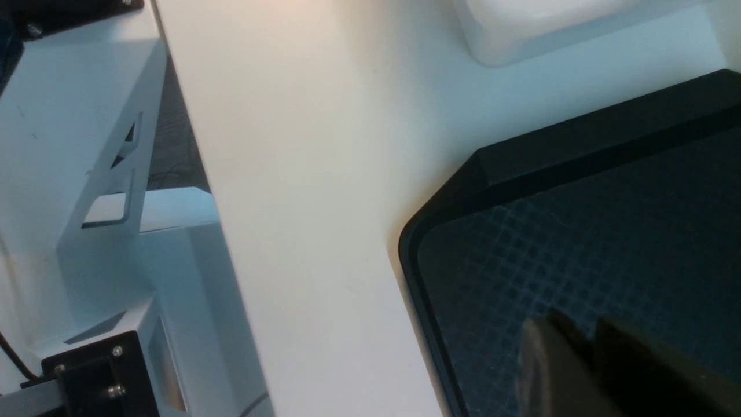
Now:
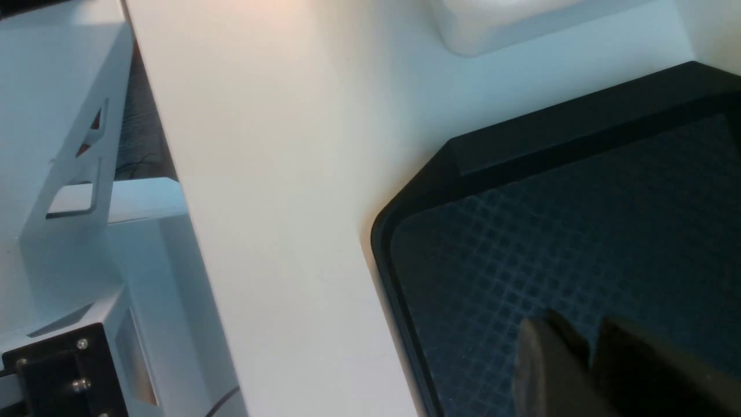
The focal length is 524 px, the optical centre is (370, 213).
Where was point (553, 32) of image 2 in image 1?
[581, 41]
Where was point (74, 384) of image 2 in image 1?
[109, 391]
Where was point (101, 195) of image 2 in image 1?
[133, 205]
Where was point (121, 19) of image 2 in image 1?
[156, 36]
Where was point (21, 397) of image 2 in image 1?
[60, 402]
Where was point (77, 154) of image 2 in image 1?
[112, 166]
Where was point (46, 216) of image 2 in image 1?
[82, 226]
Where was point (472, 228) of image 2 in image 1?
[499, 238]
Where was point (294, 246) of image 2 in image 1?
[323, 256]
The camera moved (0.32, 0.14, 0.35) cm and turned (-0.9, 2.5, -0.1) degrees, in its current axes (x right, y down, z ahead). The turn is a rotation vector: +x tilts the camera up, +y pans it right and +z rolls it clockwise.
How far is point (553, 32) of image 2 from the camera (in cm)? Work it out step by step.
In image 1: (581, 41)
Lens distortion: small
Without the rotation = (581, 41) rotated by (0.9, -2.5, 0.1) degrees = (556, 35)
Shift in x = 556 - 553 = 3 px, too small to triangulate
Estimated depth ≈ 35.5 cm
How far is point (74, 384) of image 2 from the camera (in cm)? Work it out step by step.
In image 1: (109, 391)
Lens distortion: small
Without the rotation = (109, 391) rotated by (0.9, -2.5, 0.1) degrees = (81, 385)
Shift in x = 81 - 74 = 7 px, too small to triangulate
Estimated depth ≈ 35.7 cm
